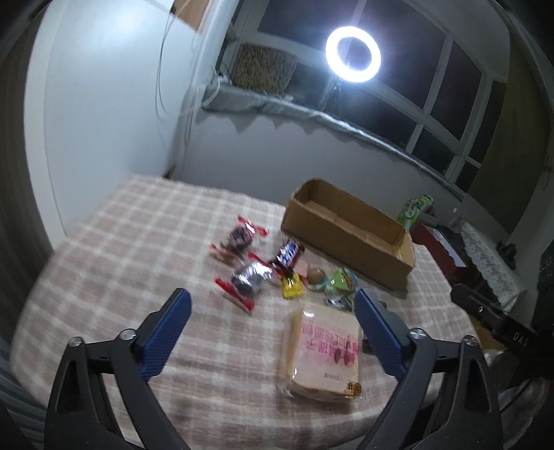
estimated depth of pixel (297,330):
8 inches.
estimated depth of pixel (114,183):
14 inches.
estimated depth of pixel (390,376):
8 inches.
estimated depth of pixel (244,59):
41 inches.
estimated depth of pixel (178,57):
16 inches.
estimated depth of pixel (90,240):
9 inches.
